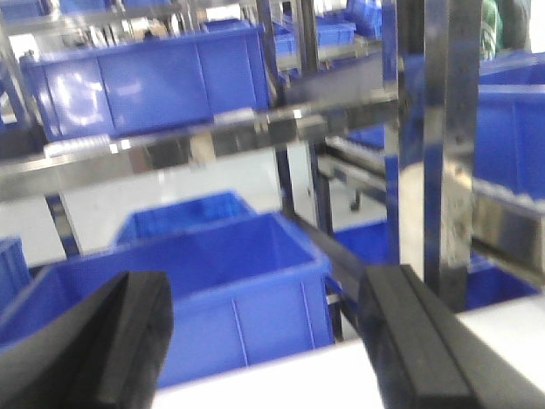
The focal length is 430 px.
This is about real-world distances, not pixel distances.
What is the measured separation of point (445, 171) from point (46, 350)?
618 millimetres

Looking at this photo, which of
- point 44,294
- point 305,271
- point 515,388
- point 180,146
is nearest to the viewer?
point 515,388

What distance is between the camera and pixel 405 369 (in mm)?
78

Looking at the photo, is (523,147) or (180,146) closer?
(180,146)

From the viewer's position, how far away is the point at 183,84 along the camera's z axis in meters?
0.849

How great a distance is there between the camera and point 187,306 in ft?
1.851

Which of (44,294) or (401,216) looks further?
(44,294)

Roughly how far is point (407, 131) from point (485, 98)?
0.207 meters

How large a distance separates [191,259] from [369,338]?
82.2cm

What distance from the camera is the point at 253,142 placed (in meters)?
0.479

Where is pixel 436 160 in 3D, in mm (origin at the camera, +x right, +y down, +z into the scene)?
(228, -62, 609)

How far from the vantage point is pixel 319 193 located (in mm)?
1286

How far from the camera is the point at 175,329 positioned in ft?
1.900

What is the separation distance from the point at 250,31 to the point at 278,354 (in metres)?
0.581

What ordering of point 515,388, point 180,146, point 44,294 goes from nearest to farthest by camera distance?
point 515,388 < point 180,146 < point 44,294

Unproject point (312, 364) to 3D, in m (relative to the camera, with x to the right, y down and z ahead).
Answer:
(0.053, 0.216, 0.597)

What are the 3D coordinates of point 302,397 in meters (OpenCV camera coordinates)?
(0.037, 0.239, 0.552)

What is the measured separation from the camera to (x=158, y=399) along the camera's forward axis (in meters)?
0.576

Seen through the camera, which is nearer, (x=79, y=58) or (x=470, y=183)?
(x=470, y=183)

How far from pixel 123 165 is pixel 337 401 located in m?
0.377

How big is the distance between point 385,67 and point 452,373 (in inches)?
20.46

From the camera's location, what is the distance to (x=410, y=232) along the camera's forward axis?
0.613 metres

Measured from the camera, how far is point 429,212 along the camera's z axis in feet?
2.132
